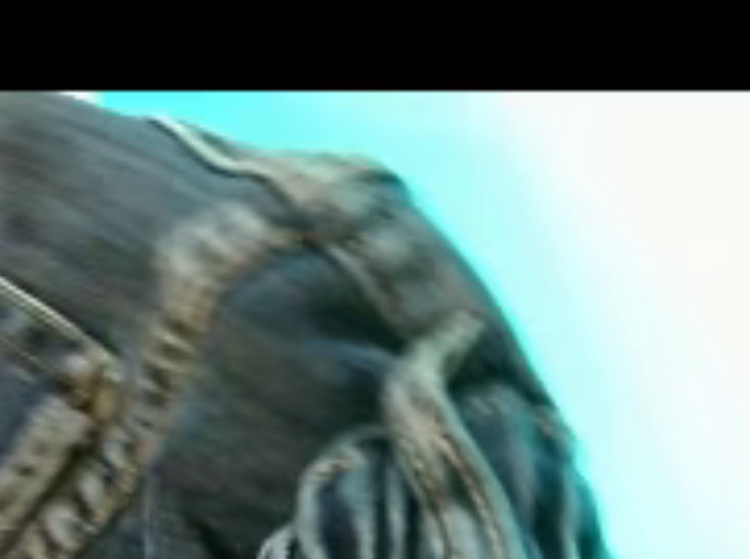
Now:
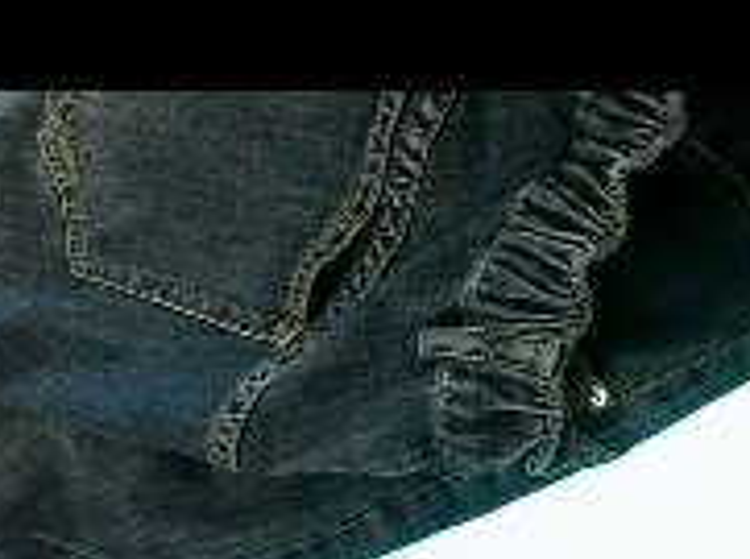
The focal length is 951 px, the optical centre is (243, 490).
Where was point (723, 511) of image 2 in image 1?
out of view
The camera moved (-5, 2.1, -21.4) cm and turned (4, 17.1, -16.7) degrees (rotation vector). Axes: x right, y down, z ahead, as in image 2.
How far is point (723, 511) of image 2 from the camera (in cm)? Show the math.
Match in image 1: out of view, so can't triangulate
Estimated depth ≈ 34.1 cm
